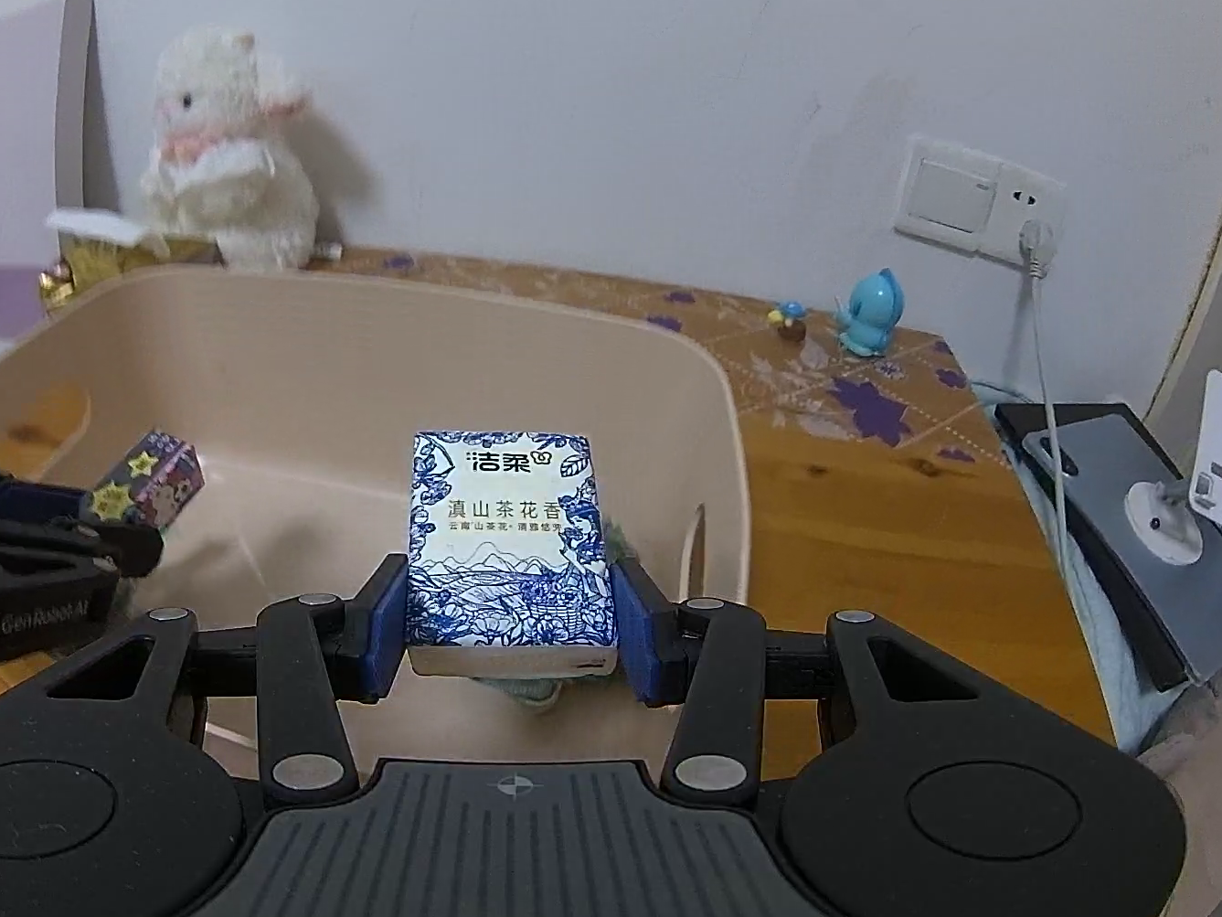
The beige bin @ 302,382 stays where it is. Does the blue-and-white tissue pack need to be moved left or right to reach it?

left

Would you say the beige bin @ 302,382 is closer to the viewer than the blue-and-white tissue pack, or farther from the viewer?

farther

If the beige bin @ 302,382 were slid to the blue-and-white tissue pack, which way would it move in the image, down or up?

down

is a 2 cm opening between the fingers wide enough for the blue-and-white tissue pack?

no

